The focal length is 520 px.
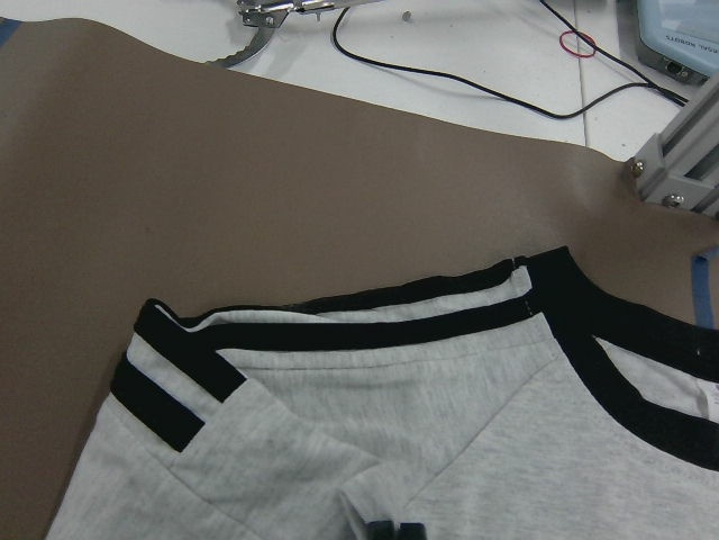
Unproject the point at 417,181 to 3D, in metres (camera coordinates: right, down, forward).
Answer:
(0.031, -0.049, 0.281)

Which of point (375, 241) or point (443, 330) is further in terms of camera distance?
point (375, 241)

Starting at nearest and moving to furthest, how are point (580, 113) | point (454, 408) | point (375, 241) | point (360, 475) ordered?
point (360, 475) → point (454, 408) → point (375, 241) → point (580, 113)

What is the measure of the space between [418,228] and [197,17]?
0.346m

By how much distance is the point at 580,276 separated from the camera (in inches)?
10.29

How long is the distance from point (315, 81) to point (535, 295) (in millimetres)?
301

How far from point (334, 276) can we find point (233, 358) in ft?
0.199

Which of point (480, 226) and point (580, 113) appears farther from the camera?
point (580, 113)

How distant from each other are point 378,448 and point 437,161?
0.526 ft

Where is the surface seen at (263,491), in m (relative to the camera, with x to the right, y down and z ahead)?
(-0.034, 0.078, 0.186)

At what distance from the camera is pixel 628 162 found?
12.07 inches

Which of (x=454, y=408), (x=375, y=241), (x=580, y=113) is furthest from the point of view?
(x=580, y=113)

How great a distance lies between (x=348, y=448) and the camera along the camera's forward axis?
0.641ft

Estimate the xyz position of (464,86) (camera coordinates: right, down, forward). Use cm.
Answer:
(9.8, -17.5, 49.0)

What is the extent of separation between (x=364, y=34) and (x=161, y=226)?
34.5 cm

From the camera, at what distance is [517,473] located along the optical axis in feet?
0.691

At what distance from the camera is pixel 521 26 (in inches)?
21.56

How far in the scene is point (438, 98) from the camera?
47.6 centimetres

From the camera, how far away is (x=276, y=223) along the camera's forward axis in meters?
0.254

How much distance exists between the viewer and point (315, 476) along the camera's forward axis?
18.9 centimetres

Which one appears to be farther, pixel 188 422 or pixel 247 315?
pixel 247 315

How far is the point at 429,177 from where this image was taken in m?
0.284
